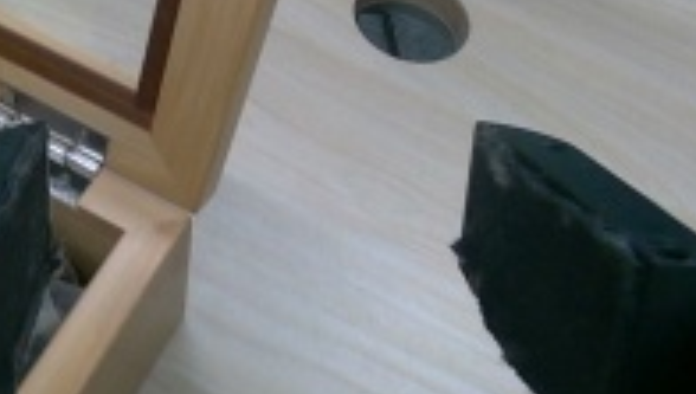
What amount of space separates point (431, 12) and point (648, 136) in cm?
10.1

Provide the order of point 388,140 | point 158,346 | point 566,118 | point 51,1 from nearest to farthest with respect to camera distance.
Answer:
point 51,1 < point 158,346 < point 388,140 < point 566,118

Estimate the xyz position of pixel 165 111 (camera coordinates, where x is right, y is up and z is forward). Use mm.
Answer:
(-44, 20, 181)

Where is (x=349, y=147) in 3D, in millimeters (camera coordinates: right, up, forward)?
(0, 19, 302)

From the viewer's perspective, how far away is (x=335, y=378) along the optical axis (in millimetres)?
259

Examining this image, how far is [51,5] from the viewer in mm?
185

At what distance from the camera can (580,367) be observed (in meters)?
0.084

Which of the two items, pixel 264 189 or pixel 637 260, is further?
pixel 264 189

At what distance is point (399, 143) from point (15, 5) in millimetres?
162

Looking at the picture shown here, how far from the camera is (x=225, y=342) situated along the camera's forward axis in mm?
256

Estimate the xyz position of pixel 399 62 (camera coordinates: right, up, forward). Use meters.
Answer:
(0.020, 0.056, 0.327)

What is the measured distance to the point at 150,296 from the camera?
0.633 feet

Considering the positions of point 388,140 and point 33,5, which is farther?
point 388,140

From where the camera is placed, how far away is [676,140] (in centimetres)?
33.5

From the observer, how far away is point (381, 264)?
281mm

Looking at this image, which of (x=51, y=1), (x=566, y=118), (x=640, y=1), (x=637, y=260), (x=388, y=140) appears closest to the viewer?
(x=637, y=260)

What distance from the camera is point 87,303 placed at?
17.7 centimetres

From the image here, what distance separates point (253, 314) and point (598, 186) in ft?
0.618

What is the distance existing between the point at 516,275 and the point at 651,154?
10.01 inches

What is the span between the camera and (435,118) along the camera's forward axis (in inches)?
12.46

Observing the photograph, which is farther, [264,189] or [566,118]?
[566,118]

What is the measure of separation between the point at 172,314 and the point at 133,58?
0.086 metres

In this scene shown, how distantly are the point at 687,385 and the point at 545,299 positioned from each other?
15 millimetres
